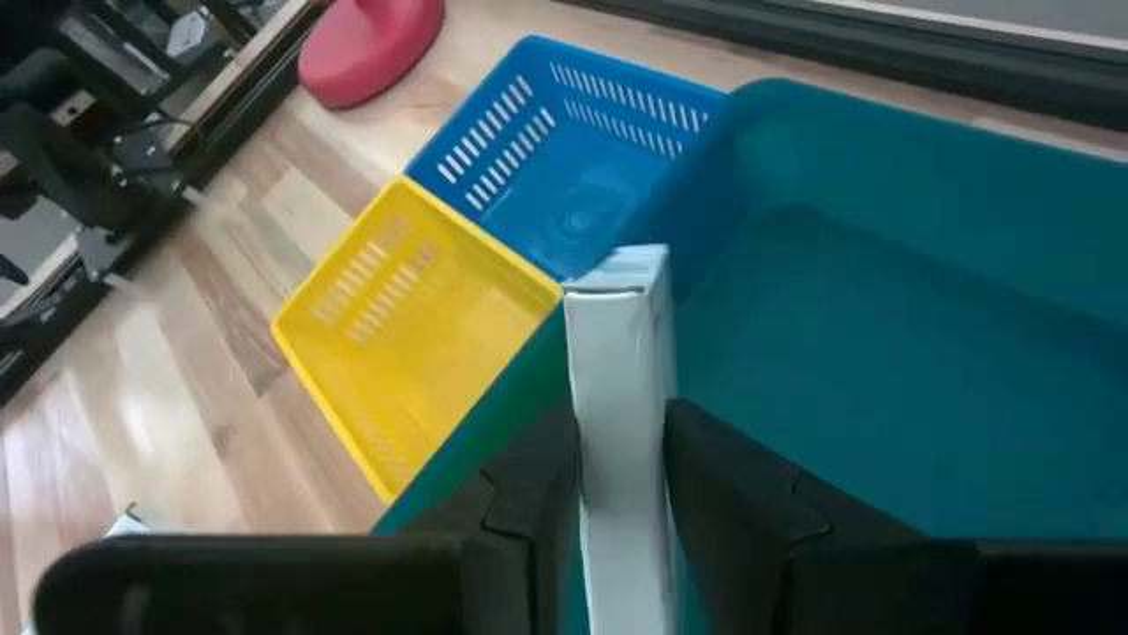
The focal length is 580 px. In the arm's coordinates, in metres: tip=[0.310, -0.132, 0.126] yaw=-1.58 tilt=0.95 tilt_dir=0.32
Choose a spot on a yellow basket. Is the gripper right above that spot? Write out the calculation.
Yellow basket: pixel (409, 318)
Going straight down, the gripper lands at: (621, 419)
Gap right in the image ≈ -0.179 m
Gap up in the image ≈ 0.138 m
Image right, in the arm's axes = (cos(yaw), sin(yaw)) = (cos(-1.58), sin(-1.58)) = (-0.009, -1.000)
Image up, in the arm's axes = (-sin(yaw), cos(yaw)) = (1.000, -0.009)
Move = gap right × image right + gap up × image up = -0.179 × (-0.009, -1.000) + 0.138 × (1.000, -0.009) = (0.140, 0.178) m
New position = tip + move = (0.310, -0.132) + (0.140, 0.178) = (0.450, 0.046) m
Distance to move = √(0.140² + 0.178²) = 0.226 m
Lined up (within 0.02 m)? 0.226 ≥ 0.02, so no
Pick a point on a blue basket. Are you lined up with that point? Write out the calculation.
Blue basket: pixel (547, 159)
Going straight down, the gripper lands at: (621, 419)
Gap right in the image ≈ -0.086 m
Gap up in the image ≈ 0.229 m
Image right, in the arm's axes = (cos(yaw), sin(yaw)) = (cos(-1.58), sin(-1.58)) = (-0.009, -1.000)
Image up, in the arm's axes = (-sin(yaw), cos(yaw)) = (1.000, -0.009)
Move = gap right × image right + gap up × image up = -0.086 × (-0.009, -1.000) + 0.229 × (1.000, -0.009) = (0.230, 0.084) m
New position = tip + move = (0.310, -0.132) + (0.230, 0.084) = (0.540, -0.048) m
Distance to move = √(0.230² + 0.084²) = 0.245 m
Lined up (within 0.02 m)? 0.245 ≥ 0.02, so no
